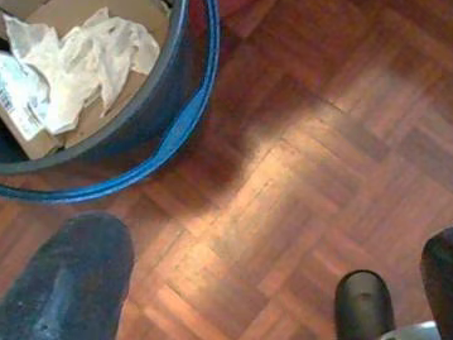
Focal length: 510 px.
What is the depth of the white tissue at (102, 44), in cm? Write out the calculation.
Actual span ~ 13.0 cm
Edges: (39, 72), (143, 26)
Apparent span = sqrt((143 - 39)**2 + (72 - 26)**2) = 114 px
Distance from the camera = focal length * actual span / apparent span = 510 * 13.0 / 114 = 58.2 cm
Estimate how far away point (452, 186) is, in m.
0.64
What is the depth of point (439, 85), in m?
0.65
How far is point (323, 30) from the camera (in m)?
0.67
